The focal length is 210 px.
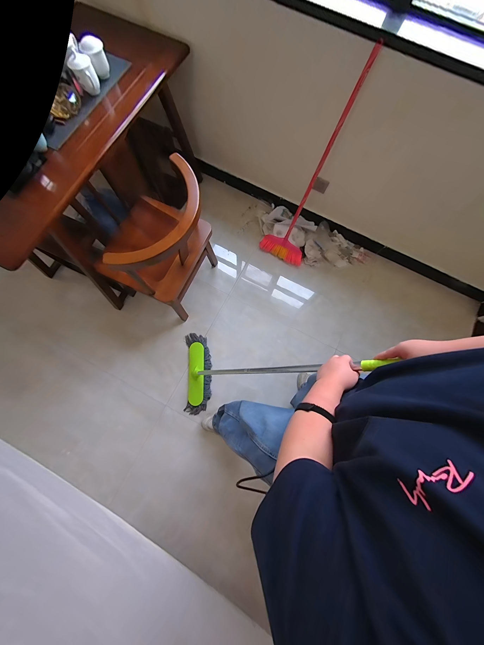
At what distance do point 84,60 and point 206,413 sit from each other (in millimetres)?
1562

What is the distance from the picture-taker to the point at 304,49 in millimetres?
818

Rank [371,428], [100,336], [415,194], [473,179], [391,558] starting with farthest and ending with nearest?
[100,336] > [415,194] > [473,179] > [371,428] > [391,558]

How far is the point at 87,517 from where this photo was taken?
60.9cm

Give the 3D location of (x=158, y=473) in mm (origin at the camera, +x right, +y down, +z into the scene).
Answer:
(-437, 789, 1127)

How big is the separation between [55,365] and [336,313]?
178.0 cm

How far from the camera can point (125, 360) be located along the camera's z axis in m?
1.315

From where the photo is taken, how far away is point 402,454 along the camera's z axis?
19.9cm

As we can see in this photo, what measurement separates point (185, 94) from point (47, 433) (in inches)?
78.24

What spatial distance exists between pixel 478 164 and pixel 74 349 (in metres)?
2.193

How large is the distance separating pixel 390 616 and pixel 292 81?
57.53 inches

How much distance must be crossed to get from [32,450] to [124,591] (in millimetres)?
1043

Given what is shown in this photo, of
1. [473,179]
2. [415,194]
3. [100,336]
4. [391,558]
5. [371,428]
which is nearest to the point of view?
[391,558]

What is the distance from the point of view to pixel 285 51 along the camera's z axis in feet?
2.788

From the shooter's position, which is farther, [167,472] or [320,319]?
[320,319]

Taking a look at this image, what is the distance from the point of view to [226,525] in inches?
40.15

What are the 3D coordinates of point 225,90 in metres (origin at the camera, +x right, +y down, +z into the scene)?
(-0.085, -1.176, 1.089)

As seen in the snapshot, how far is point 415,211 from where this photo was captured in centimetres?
114.2

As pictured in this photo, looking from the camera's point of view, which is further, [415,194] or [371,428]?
[415,194]

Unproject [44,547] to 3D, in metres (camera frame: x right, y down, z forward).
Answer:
(-0.454, 0.518, 0.495)

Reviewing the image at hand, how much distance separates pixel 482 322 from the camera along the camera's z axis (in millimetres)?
1356

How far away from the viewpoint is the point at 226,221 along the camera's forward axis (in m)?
1.500
